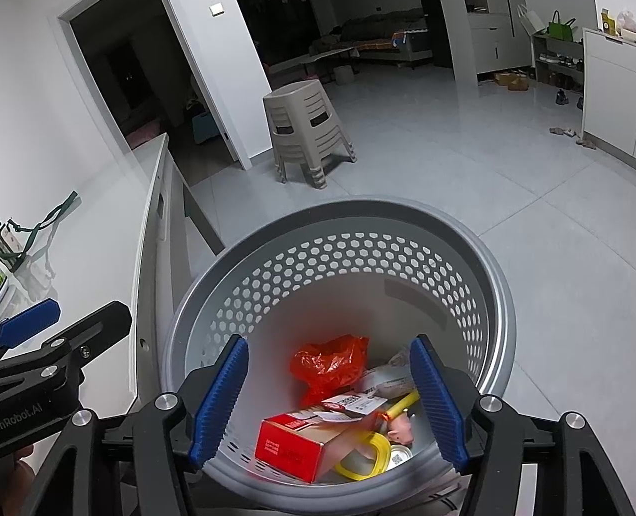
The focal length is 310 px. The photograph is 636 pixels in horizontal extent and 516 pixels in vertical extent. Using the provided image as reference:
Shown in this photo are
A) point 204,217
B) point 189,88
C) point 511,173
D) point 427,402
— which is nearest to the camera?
point 427,402

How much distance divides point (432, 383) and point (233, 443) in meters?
0.177

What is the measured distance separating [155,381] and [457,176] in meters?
1.629

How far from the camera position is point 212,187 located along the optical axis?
227.6 cm

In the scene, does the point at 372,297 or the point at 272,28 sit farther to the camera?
the point at 272,28

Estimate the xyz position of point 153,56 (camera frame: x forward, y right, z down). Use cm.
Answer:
(367.5, -269.4, -331.1)

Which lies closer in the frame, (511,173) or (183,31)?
(511,173)

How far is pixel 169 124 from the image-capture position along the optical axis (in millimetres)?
3984

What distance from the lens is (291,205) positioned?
1.715m

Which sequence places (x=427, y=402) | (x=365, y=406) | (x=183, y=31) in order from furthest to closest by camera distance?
(x=183, y=31), (x=365, y=406), (x=427, y=402)

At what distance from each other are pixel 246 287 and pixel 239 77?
2.120 metres

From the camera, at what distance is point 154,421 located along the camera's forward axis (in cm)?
6.4

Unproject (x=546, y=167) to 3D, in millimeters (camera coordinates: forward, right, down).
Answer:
(1332, 1282, -534)

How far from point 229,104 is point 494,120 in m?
1.970

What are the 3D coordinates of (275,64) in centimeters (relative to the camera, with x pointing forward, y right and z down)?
(538.7, -90.8, -400.0)

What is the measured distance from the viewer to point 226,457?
15.1 centimetres

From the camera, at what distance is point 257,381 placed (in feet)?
1.030

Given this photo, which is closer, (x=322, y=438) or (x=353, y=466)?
(x=322, y=438)

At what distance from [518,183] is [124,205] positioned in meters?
1.624

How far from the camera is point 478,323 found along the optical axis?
19.7cm

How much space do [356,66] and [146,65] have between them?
349.6 cm

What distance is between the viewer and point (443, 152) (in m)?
1.690

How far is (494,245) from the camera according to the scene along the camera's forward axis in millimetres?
1081
